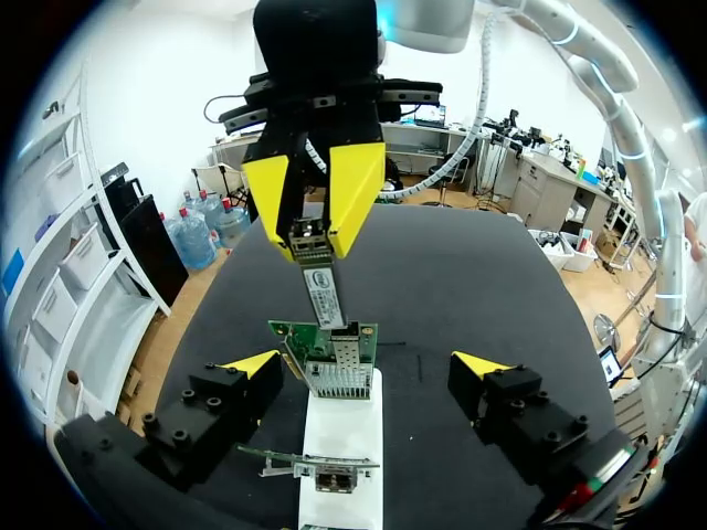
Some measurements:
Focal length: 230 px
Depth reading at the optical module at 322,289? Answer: 10.4 cm
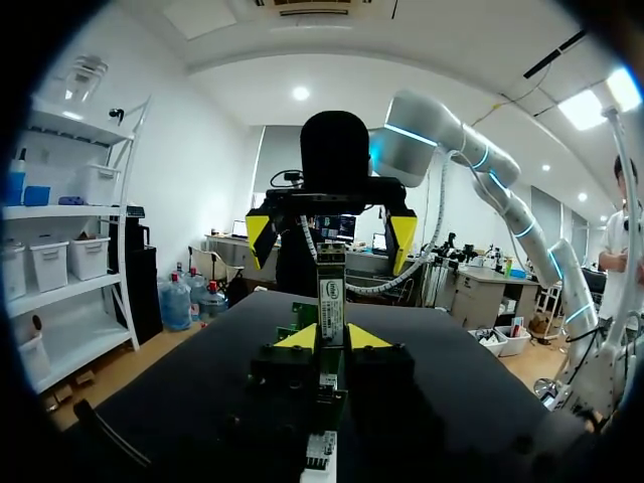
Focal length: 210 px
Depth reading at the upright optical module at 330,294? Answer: 11.6 cm
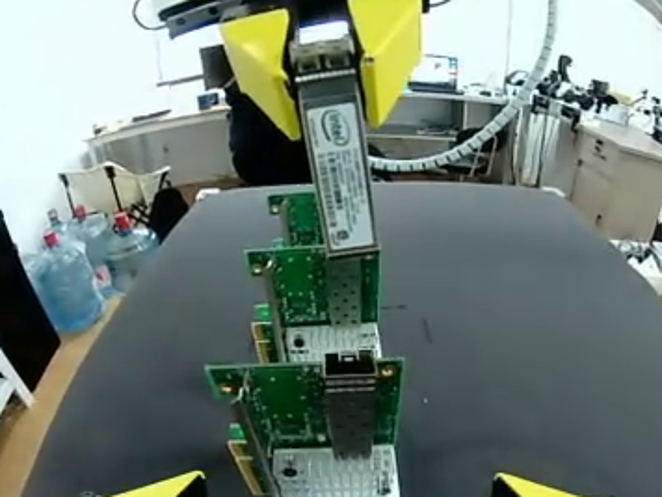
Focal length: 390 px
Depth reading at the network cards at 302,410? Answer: 13.0 cm
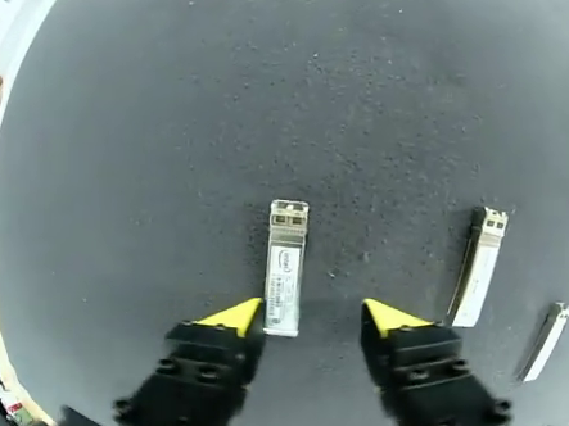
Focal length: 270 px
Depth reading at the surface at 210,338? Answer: 7.8 cm
